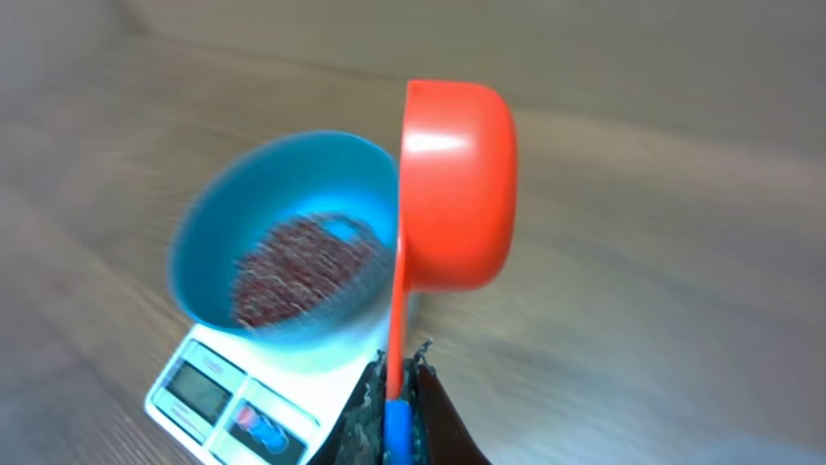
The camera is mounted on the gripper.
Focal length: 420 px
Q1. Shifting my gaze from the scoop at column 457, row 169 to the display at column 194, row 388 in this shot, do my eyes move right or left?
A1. left

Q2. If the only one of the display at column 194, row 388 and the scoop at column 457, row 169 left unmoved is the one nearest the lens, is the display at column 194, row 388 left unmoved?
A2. no

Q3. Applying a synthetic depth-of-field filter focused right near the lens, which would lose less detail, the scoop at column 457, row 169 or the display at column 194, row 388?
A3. the scoop

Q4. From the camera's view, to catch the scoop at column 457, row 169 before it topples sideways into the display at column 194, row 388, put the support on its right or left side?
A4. left

